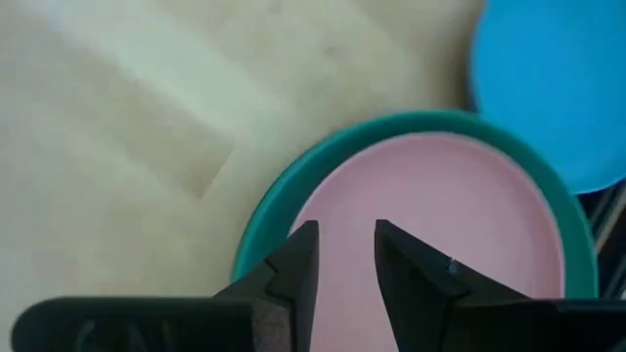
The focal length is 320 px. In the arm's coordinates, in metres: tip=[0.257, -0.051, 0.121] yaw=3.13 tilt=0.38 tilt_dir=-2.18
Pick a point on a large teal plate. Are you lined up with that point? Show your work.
Large teal plate: at (266, 233)
Where the gripper would land: (299, 200)
Error right in the picture ≈ -0.021 m
Error up in the picture ≈ -0.019 m
Picture right, in the arm's axes = (cos(yaw), sin(yaw)) = (cos(3.13), sin(3.13)) = (-1.000, 0.012)
Picture up, in the arm's axes = (-sin(yaw), cos(yaw)) = (-0.012, -1.000)
Move = error right × picture right + error up × picture up = -0.021 × (-1.000, 0.012) + (-0.019) × (-0.012, -1.000) = (0.021, 0.019) m
New position = tip + move = (0.257, -0.051) + (0.021, 0.019) = (0.278, -0.032) m
Length of the move = √(0.021² + 0.019²) = 0.028 m
Lined up (within 0.02 m)? 0.028 ≥ 0.02, so no
